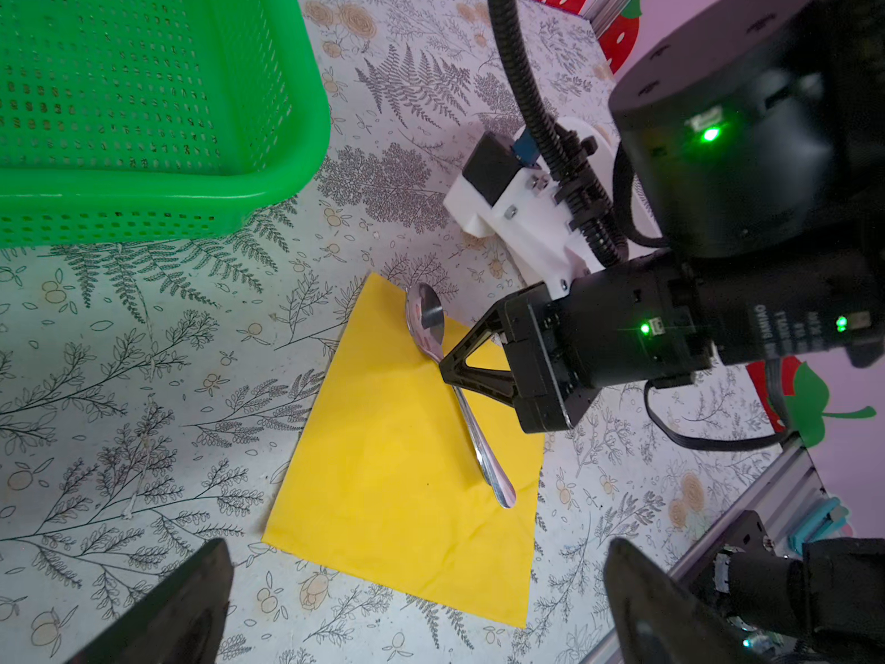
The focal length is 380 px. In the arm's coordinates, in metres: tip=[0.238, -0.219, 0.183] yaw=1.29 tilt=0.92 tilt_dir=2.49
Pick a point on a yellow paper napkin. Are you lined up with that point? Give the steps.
Yellow paper napkin: pixel (389, 512)
Going straight down, the gripper lands at: (300, 526)
Offset right in the image ≈ 0.061 m
Offset up in the image ≈ 0.006 m
Image right, in the arm's axes = (cos(yaw), sin(yaw)) = (cos(1.29), sin(1.29)) = (0.277, 0.961)
Image up, in the arm's axes = (-sin(yaw), cos(yaw)) = (-0.961, 0.277)
Move = offset right × image right + offset up × image up = 0.061 × (0.277, 0.961) + 0.006 × (-0.961, 0.277) = (0.011, 0.060) m
New position = tip + move = (0.238, -0.219) + (0.011, 0.060) = (0.249, -0.159) m
Distance to move = √(0.011² + 0.060²) = 0.061 m
Lined up (within 0.02 m)? 0.061 ≥ 0.02, so no
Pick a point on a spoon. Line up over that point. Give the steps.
Spoon: pixel (423, 302)
Going straight down, the gripper lands at: (300, 526)
Offset right in the image ≈ 0.077 m
Offset up in the image ≈ 0.152 m
Image right, in the arm's axes = (cos(yaw), sin(yaw)) = (cos(1.29), sin(1.29)) = (0.277, 0.961)
Image up, in the arm's axes = (-sin(yaw), cos(yaw)) = (-0.961, 0.277)
Move = offset right × image right + offset up × image up = 0.077 × (0.277, 0.961) + 0.152 × (-0.961, 0.277) = (-0.125, 0.116) m
New position = tip + move = (0.238, -0.219) + (-0.125, 0.116) = (0.113, -0.103) m
Distance to move = √((-0.125)² + 0.116²) = 0.171 m
Lined up before moving (within 0.02 m)? 0.171 ≥ 0.02, so no
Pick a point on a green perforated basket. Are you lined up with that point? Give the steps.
Green perforated basket: pixel (103, 113)
Going straight down, the gripper lands at: (300, 526)
Offset right in the image ≈ -0.153 m
Offset up in the image ≈ 0.238 m
Image right, in the arm's axes = (cos(yaw), sin(yaw)) = (cos(1.29), sin(1.29)) = (0.277, 0.961)
Image up, in the arm's axes = (-sin(yaw), cos(yaw)) = (-0.961, 0.277)
Move = offset right × image right + offset up × image up = -0.153 × (0.277, 0.961) + 0.238 × (-0.961, 0.277) = (-0.271, -0.081) m
New position = tip + move = (0.238, -0.219) + (-0.271, -0.081) = (-0.033, -0.300) m
Distance to move = √((-0.271)² + (-0.081)²) = 0.283 m
Lined up (within 0.02 m)? 0.283 ≥ 0.02, so no
